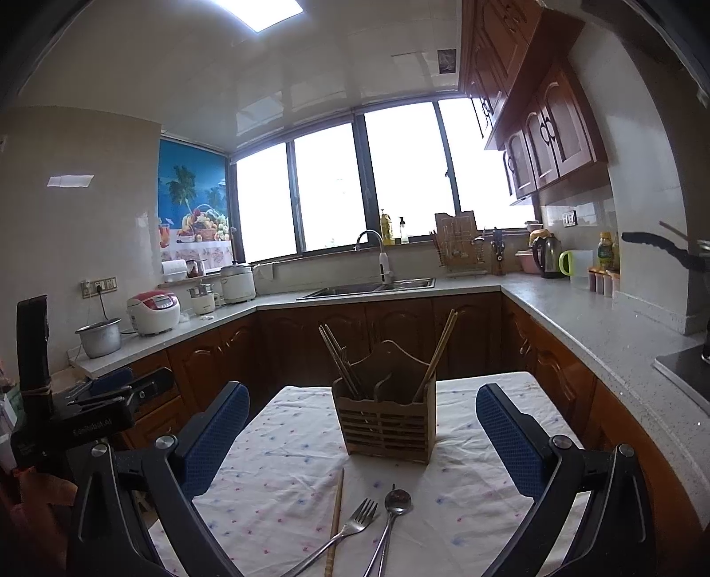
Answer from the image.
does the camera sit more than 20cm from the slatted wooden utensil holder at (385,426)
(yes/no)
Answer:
yes
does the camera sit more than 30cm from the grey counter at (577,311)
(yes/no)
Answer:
yes
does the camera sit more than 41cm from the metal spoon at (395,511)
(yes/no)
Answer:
no
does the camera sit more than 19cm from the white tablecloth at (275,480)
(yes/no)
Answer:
yes
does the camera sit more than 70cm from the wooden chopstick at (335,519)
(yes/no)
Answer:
no
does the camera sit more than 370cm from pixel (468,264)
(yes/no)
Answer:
no
